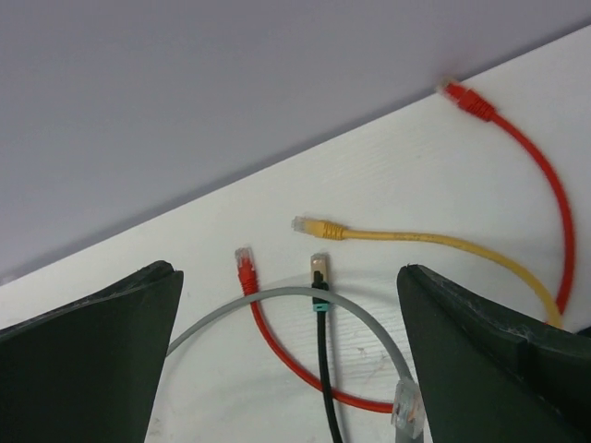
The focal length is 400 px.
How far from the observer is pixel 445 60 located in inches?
10.36

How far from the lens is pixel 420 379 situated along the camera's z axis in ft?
0.409

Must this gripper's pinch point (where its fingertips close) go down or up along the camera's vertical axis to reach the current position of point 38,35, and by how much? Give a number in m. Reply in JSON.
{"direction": "up", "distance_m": 0.106}

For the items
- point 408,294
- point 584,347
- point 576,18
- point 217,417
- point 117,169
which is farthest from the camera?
point 217,417

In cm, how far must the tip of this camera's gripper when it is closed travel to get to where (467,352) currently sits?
7.3

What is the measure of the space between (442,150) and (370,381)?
172 mm

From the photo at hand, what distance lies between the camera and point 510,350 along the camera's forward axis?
74 millimetres

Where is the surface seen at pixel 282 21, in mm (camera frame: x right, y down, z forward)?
(-7, -104, 207)

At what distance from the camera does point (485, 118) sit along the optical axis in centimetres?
26.7

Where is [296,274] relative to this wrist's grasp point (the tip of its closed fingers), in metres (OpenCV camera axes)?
(0.004, 0.026, 0.181)

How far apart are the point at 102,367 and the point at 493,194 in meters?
0.249

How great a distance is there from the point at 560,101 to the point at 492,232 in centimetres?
9.2

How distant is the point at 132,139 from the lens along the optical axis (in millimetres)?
289

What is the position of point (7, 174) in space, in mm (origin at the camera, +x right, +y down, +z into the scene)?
(-221, -36, 304)

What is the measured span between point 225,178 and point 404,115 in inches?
6.90

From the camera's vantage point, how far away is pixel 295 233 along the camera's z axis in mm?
337

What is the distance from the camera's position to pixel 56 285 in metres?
0.513

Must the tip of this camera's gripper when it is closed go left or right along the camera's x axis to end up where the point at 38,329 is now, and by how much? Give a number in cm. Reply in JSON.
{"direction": "left", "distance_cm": 4.9}

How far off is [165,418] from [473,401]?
36.6 centimetres

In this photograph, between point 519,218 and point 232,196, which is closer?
point 519,218

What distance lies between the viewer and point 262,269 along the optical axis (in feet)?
1.143

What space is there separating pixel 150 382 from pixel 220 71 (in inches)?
7.00

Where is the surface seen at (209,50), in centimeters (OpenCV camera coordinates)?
(-4.7, -9.3, 21.6)

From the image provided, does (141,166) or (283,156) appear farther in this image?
(283,156)

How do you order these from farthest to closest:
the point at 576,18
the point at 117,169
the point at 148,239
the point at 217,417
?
the point at 148,239, the point at 217,417, the point at 117,169, the point at 576,18

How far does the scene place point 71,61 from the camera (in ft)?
0.673

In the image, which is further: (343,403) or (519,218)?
(343,403)
